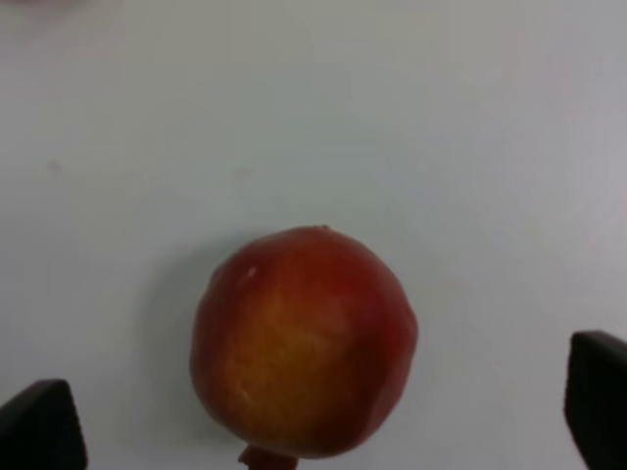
Prompt: Pick the farther one: the spot at (326, 88) or the fruit @ (304, 343).
Response: The spot at (326, 88).

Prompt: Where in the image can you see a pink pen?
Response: No pink pen visible.

